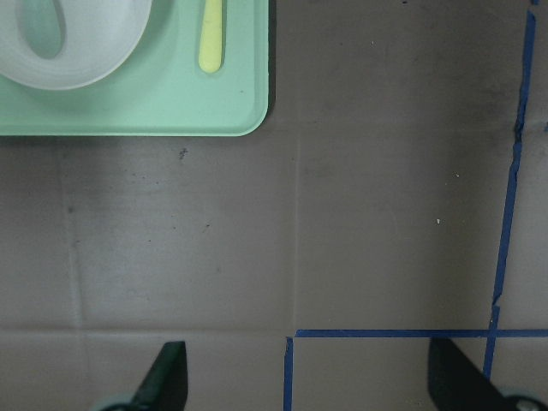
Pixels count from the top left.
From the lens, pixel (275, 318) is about 460 millimetres away.
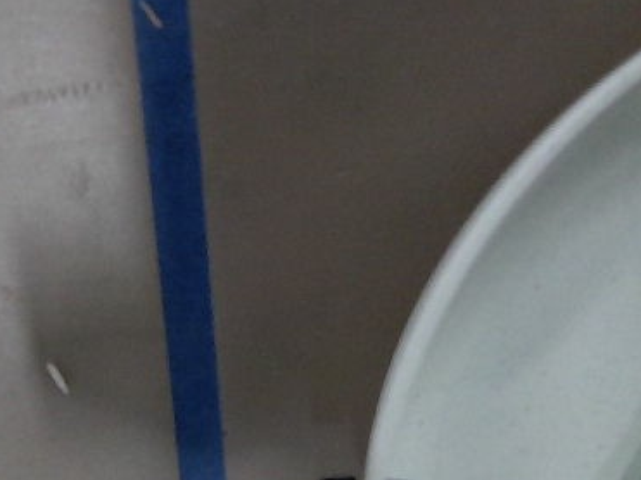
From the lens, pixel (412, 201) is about 173 millimetres away.
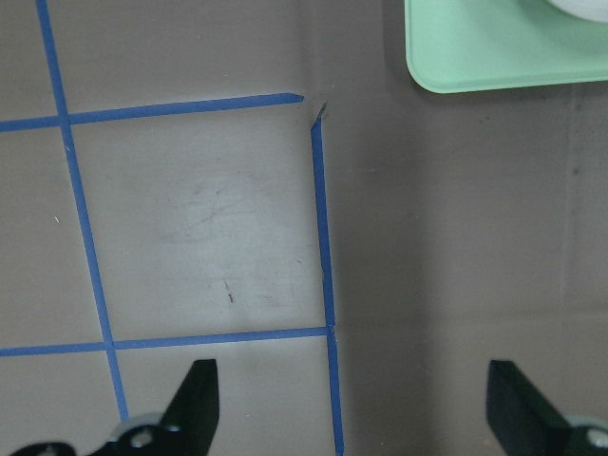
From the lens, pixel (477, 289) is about 458 millimetres away.
